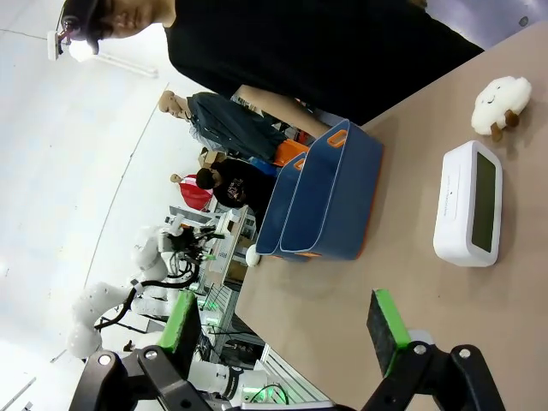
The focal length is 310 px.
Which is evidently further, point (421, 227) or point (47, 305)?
point (47, 305)

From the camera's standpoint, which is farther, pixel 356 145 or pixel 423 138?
pixel 356 145

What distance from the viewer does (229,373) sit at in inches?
38.69

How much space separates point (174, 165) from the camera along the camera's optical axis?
4758 mm

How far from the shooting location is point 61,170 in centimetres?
384.1

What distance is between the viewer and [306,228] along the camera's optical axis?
727 millimetres

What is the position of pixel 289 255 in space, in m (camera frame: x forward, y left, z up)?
(0.744, -0.036, -0.107)

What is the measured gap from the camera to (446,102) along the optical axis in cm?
45.1

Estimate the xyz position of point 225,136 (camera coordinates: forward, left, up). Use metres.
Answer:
(2.223, 0.360, 0.549)

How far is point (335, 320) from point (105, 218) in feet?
14.597

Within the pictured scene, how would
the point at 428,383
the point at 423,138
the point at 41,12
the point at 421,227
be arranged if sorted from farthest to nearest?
the point at 41,12, the point at 423,138, the point at 421,227, the point at 428,383

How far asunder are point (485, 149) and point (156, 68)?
17.005 ft

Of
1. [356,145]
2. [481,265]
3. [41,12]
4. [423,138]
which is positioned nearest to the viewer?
[481,265]

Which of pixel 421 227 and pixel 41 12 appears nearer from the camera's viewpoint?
pixel 421 227

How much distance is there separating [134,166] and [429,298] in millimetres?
4761

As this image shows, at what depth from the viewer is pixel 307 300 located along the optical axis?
68.7cm

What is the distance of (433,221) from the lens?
0.408 m

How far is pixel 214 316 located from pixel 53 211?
324.9 cm

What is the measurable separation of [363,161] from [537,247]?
375 mm

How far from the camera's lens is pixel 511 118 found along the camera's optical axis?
28.6cm

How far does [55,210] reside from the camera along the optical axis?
12.371 ft

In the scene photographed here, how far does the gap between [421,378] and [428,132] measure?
1.627 feet

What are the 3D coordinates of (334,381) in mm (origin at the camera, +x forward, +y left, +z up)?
(475, -103, -294)
